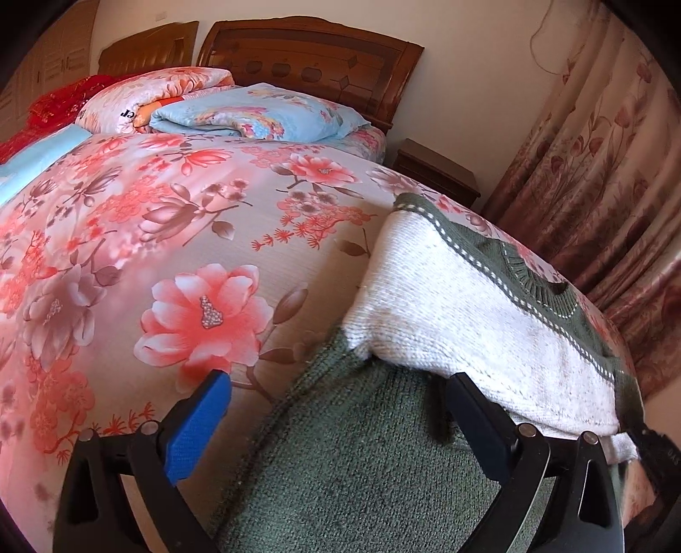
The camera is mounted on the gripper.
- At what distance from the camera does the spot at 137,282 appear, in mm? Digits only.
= 131
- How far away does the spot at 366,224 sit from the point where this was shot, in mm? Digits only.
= 229
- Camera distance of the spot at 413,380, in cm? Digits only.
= 13.2
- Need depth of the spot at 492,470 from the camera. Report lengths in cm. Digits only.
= 6.0
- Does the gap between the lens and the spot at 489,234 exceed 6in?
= yes
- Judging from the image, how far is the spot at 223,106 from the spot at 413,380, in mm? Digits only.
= 896
